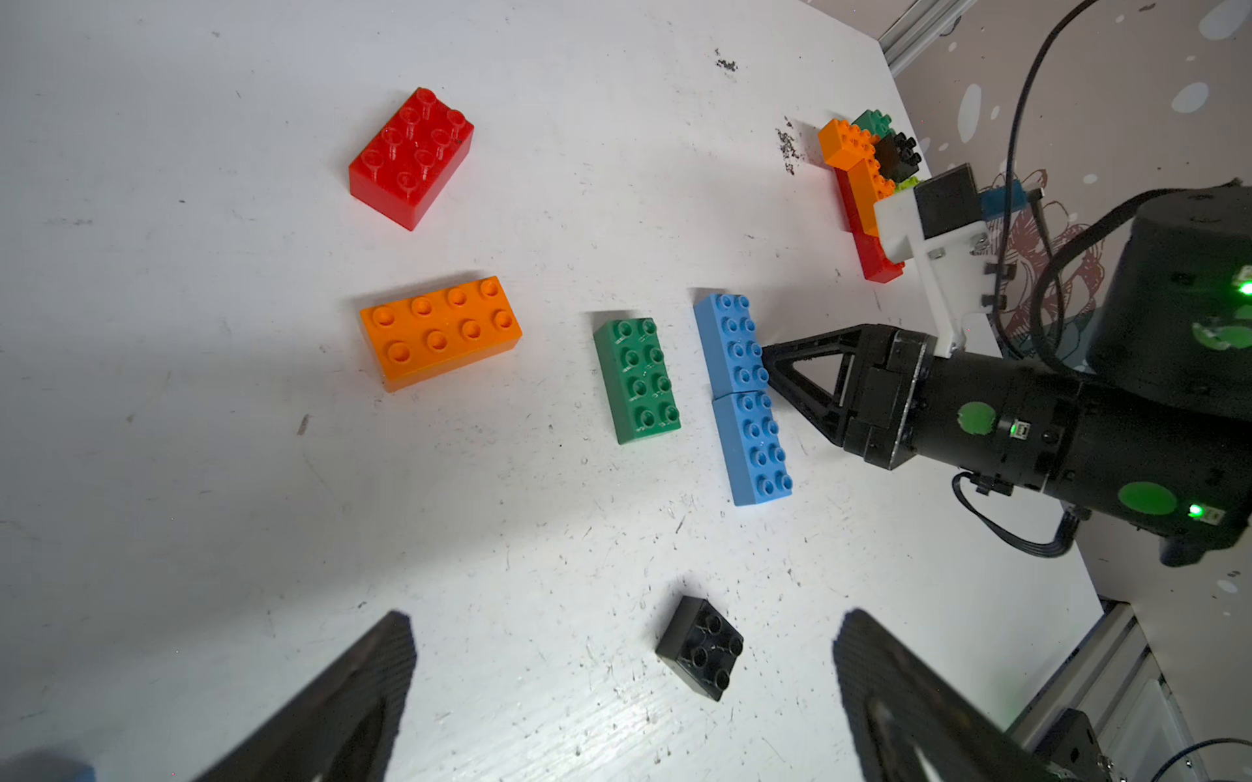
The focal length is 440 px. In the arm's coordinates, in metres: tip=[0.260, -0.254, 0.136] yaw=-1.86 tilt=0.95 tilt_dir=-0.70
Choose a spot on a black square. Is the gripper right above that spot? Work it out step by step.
Black square: at (701, 647)
Spot straight below the gripper: (488, 595)
Error right in the picture ≈ 0.098 m
Error up in the picture ≈ -0.023 m
Picture right, in the arm's axes = (cos(yaw), sin(yaw)) = (cos(-1.86), sin(-1.86)) = (-0.285, -0.958)
Picture up, in the arm's axes = (-sin(yaw), cos(yaw)) = (0.958, -0.285)
Move = error right × picture right + error up × picture up = 0.098 × (-0.285, -0.958) + (-0.023) × (0.958, -0.285) = (-0.050, -0.087) m
New position = tip + move = (0.260, -0.254) + (-0.050, -0.087) = (0.210, -0.341) m
Distance to move = √((-0.050)² + (-0.087)²) = 0.100 m
Lined up (within 0.02 m)? 0.100 ≥ 0.02, so no
